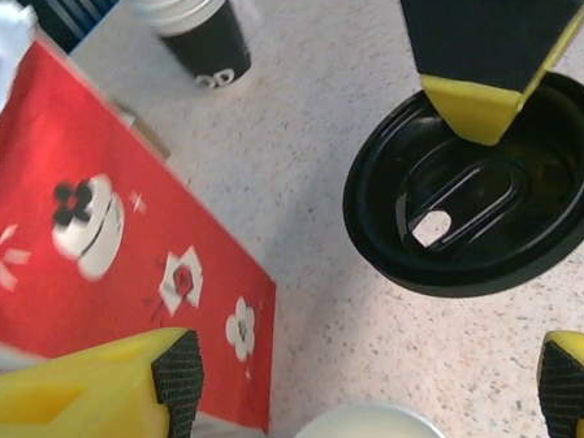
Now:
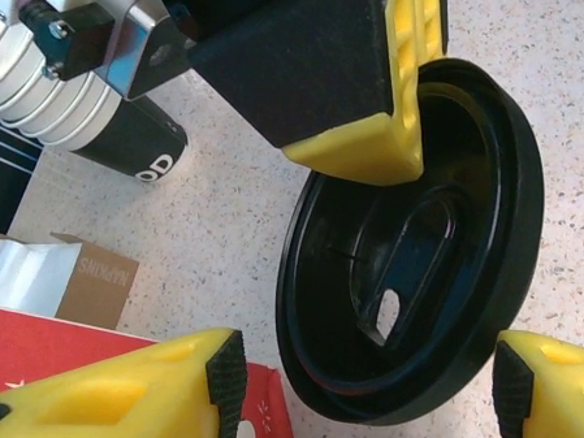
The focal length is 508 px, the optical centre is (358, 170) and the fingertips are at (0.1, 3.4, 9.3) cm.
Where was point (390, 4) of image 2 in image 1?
[569, 24]
